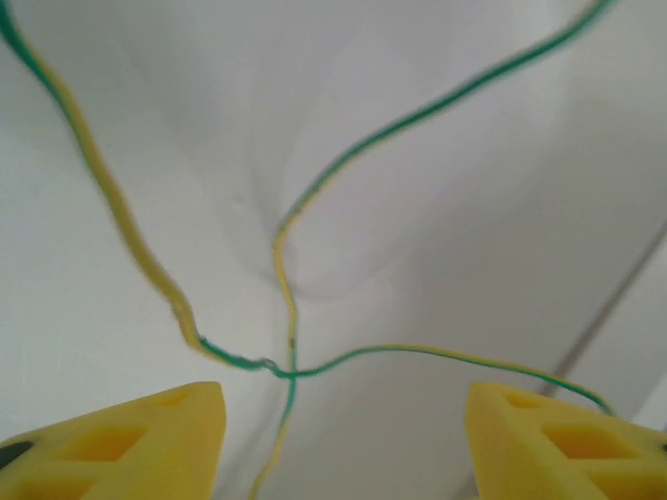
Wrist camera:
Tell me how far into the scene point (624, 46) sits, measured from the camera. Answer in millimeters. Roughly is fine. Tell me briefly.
Looks like 197 mm.

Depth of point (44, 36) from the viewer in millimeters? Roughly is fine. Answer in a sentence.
It's roughly 98 mm from the lens.

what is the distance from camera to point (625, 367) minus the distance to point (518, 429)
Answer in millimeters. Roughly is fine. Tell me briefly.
By about 323 mm.

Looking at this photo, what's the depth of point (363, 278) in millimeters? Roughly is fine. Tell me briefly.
About 195 mm.

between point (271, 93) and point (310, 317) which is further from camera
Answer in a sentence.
I'd go with point (310, 317).

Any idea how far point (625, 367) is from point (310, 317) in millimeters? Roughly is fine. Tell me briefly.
Around 366 mm.

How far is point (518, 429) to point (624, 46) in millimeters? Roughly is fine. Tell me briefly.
Somewhere around 213 mm.

